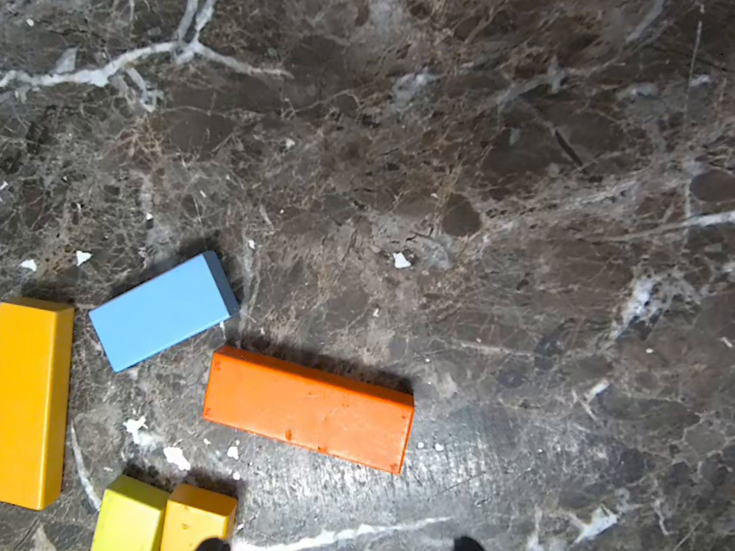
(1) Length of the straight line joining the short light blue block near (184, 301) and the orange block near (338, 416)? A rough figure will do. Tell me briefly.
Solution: Just about 0.08 metres.
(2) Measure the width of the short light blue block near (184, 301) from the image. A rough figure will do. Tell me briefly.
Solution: Looks like 0.03 metres.
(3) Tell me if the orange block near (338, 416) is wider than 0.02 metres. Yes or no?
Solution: Yes
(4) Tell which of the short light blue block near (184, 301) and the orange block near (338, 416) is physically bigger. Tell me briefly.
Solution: I'd go with the orange block.
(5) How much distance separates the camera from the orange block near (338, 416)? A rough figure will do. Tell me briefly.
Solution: Maybe 0.22 metres.
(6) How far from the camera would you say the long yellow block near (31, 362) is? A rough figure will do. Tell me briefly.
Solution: Maybe 0.23 metres.
